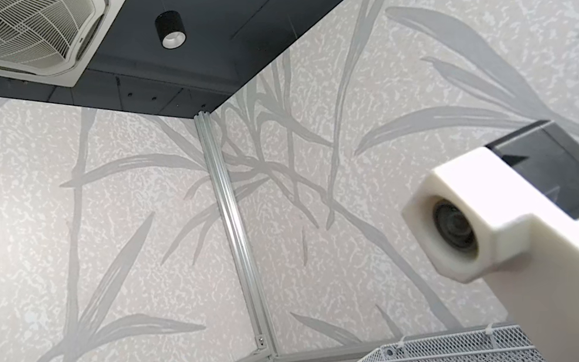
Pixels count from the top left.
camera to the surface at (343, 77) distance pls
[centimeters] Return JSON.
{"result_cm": 80.2}

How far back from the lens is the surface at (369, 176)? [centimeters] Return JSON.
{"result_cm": 77.6}

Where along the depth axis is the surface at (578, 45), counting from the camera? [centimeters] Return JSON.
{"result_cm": 61.6}

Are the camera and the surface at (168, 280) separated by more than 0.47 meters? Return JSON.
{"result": true}

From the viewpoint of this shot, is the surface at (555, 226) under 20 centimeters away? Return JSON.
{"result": true}

